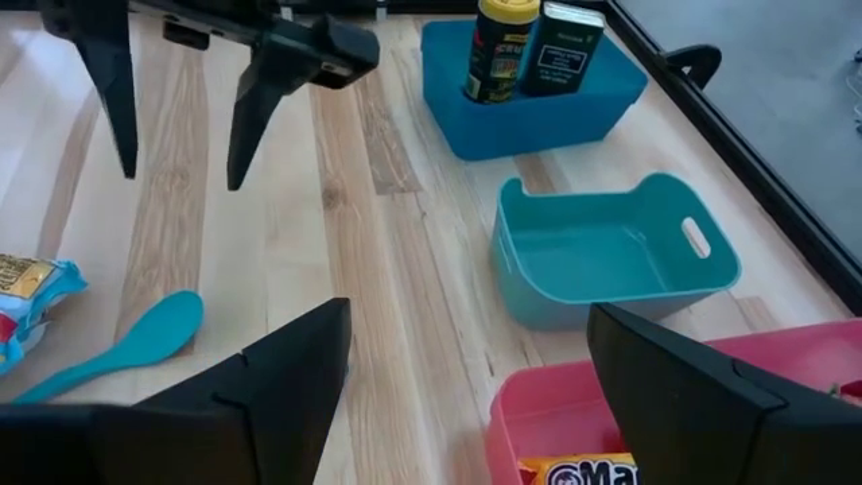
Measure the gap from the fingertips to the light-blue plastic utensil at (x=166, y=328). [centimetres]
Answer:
The Euclidean distance from the gripper fingertips to the light-blue plastic utensil at (x=166, y=328) is 23.2 centimeters.
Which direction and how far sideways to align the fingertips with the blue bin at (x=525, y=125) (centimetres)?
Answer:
The arm's lateral step to align the jaws with the blue bin at (x=525, y=125) is 7.0 centimeters to the right.
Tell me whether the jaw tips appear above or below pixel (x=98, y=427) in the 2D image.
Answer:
In the 2D image, the jaw tips are above pixel (x=98, y=427).
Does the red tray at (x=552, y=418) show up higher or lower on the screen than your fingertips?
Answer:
The red tray at (x=552, y=418) is lower in the 2D image.
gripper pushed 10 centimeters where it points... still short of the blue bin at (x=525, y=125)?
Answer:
yes
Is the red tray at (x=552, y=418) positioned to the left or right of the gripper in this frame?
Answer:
Relative to the gripper, the red tray at (x=552, y=418) is on the right.
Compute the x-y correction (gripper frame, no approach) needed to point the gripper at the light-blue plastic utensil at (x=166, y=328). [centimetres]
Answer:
The sideways and vertical offset from the gripper's axis to the light-blue plastic utensil at (x=166, y=328) is 17.1 centimeters to the left and 8.4 centimeters down.
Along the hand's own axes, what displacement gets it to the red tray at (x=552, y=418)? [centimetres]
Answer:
The fingertips will meet the red tray at (x=552, y=418) after a gripper-frame move of 6.4 centimeters to the right, 13.9 centimeters down and 11.7 centimeters forward.
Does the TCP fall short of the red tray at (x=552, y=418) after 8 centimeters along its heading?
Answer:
yes
